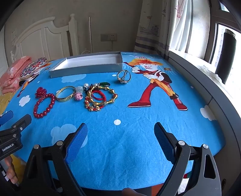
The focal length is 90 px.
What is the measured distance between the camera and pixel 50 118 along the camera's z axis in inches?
6.37

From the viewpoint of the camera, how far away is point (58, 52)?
0.831 meters

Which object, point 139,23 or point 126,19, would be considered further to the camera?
point 126,19

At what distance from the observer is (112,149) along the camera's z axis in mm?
128

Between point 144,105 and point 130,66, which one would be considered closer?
point 144,105

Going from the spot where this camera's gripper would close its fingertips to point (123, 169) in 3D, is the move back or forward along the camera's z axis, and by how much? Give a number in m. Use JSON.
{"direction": "back", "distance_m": 0.025}

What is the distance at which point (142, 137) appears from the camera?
0.144 m

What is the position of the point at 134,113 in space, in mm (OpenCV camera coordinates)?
(28, 27, 181)

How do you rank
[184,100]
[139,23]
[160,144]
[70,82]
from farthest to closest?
1. [139,23]
2. [70,82]
3. [184,100]
4. [160,144]

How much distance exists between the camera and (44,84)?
267 mm

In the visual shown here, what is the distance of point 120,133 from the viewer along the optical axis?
0.492ft

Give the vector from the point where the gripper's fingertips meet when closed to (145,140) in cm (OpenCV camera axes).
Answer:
(4.0, 3.1, 1.0)

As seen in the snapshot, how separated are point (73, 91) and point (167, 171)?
0.902ft

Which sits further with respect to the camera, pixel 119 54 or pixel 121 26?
pixel 121 26

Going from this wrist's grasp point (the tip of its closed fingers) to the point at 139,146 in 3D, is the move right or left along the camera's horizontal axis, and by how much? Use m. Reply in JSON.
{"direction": "right", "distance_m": 0.028}

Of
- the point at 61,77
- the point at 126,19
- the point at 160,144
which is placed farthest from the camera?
the point at 126,19

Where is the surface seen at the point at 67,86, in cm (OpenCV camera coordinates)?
(-15.4, -3.7, 23.6)

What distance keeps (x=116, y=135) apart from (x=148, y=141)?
5.4 cm

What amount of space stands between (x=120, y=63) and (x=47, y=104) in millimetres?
252

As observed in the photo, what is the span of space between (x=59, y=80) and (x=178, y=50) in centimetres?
68.5

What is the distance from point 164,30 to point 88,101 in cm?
53.8

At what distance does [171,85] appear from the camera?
26.0 cm

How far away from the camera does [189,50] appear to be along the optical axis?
45.2 centimetres

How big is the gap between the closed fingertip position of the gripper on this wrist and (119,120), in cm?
3.9

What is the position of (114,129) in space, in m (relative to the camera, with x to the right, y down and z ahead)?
(-0.011, 0.051, 0.155)

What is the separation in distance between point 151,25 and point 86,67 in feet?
2.003

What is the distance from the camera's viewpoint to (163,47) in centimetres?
43.8
